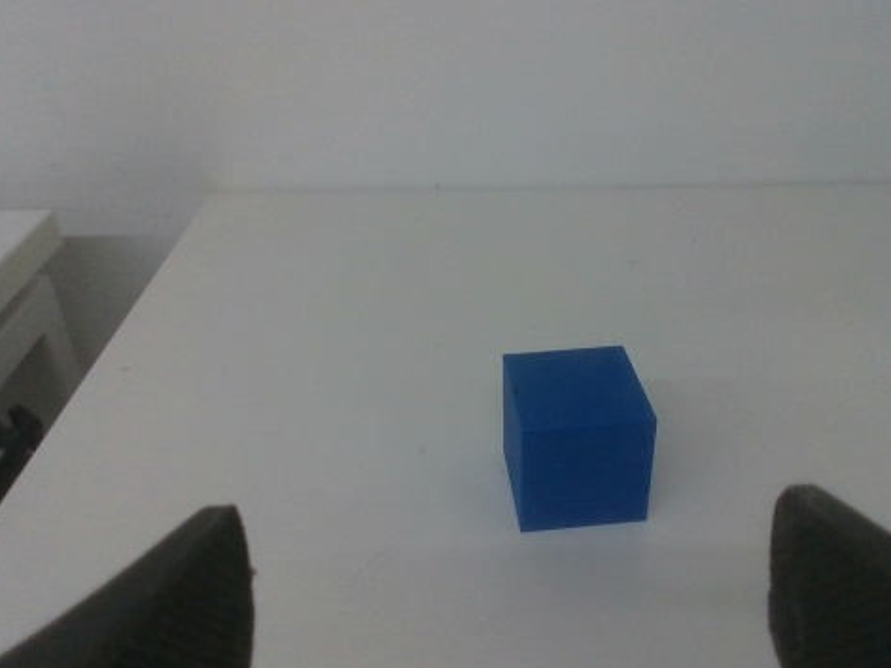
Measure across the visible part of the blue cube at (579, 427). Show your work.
Real size ≈ 6.8 cm
Edge pixels: (573, 351), (587, 524)
Apparent size = √((587 − 573)² + (524 − 351)²) = 174 px
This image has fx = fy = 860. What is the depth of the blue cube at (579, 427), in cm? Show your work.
Distance = focal length × real size ÷ apparent size = 860 × 6.8 ÷ 174 = 33.6 cm
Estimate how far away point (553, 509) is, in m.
0.33
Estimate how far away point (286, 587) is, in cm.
31.5
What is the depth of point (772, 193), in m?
0.63
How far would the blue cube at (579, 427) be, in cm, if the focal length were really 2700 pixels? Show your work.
Distance = focal length × real size ÷ apparent size = 2700 × 6.8 ÷ 174 = 105.5 cm
